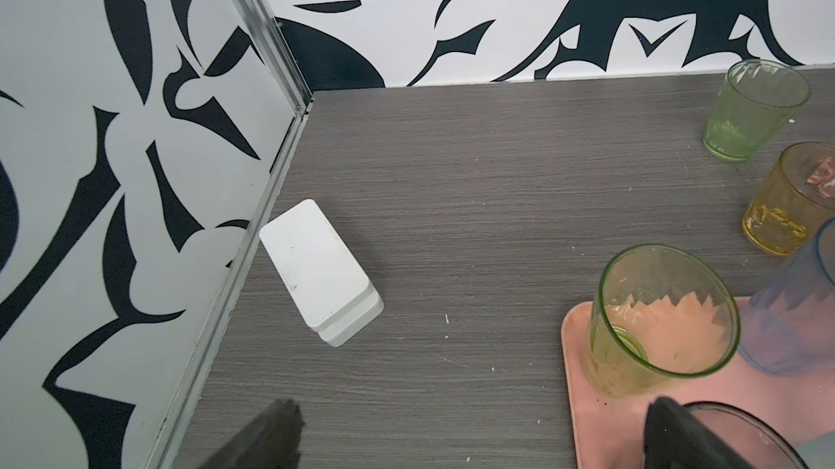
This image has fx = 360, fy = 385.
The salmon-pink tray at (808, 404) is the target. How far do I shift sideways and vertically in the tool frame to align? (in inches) Right 11.8 inches, down 7.7 inches
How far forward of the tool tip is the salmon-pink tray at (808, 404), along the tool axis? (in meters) Approximately 0.147 meters
